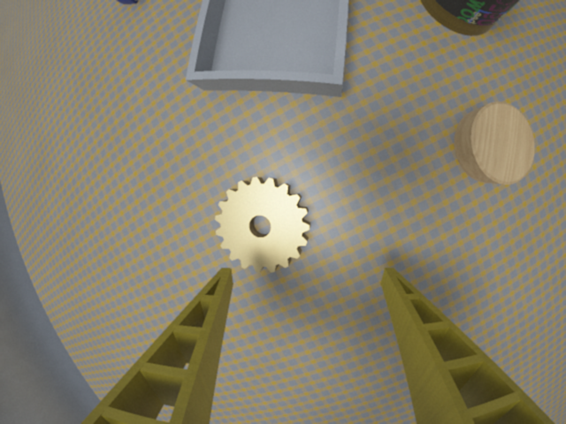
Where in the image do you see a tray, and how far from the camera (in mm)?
(270, 46), 143 mm

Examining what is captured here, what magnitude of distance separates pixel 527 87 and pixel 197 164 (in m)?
0.213

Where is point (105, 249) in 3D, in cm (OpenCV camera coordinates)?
(-13.5, 2.9, 18.7)

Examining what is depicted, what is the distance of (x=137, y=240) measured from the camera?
179 mm

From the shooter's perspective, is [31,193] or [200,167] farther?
[31,193]

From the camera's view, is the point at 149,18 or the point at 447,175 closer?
the point at 447,175

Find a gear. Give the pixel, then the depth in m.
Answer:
(247,232), 0.152 m

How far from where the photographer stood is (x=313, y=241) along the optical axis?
156 mm

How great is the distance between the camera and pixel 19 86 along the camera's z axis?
194 millimetres

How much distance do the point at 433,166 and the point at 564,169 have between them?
10.3cm

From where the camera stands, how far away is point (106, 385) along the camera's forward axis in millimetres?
215

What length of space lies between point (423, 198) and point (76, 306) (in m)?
0.292

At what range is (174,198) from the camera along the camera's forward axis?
0.169 meters

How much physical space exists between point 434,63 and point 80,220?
0.271 metres

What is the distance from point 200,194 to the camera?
0.542 feet

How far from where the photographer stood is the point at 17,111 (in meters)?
0.198

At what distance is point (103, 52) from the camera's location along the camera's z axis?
168 millimetres

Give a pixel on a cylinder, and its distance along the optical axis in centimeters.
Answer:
(494, 144), 10.8 centimeters

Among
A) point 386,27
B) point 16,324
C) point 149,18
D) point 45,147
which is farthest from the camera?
point 16,324

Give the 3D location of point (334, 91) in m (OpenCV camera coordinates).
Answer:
(0.026, -0.061, 0.134)
